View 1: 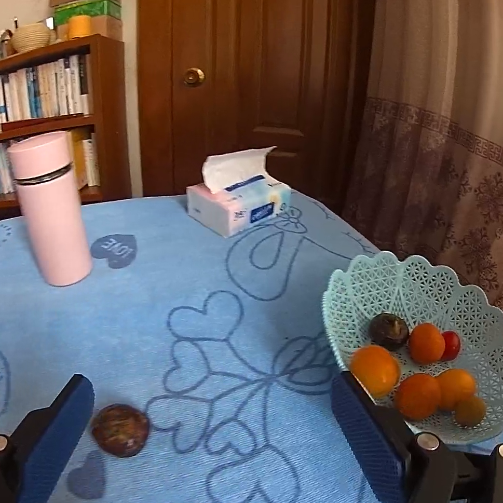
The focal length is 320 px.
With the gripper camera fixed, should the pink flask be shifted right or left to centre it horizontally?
right

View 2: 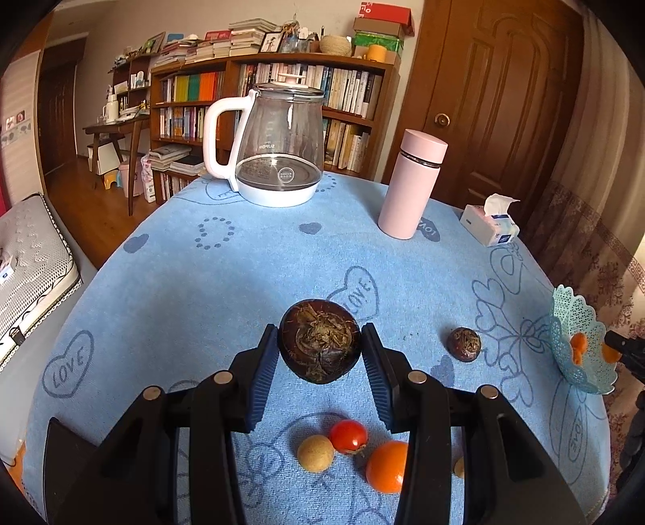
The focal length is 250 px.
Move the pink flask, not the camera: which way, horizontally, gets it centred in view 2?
left

